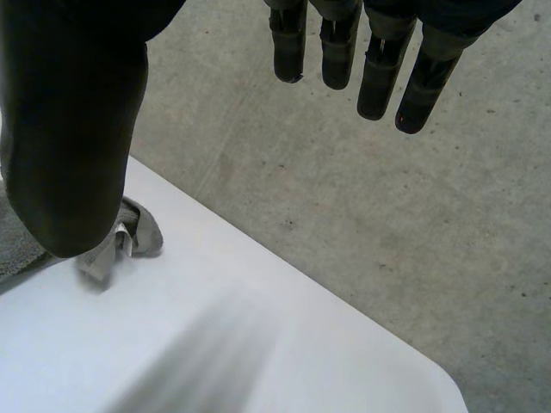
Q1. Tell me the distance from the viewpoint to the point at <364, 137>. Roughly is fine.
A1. Close to 25 inches.

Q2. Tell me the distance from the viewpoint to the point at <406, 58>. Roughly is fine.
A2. Somewhere near 24 inches.

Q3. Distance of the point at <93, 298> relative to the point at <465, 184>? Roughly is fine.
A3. Best guess: 24 inches.

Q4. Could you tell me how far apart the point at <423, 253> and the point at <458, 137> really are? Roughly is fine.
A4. Approximately 9 inches.

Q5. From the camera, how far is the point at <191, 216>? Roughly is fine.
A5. That's 27 inches.

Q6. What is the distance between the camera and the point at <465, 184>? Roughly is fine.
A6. I'd estimate 24 inches.

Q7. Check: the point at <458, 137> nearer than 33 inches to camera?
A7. Yes

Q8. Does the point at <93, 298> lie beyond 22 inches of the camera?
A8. No

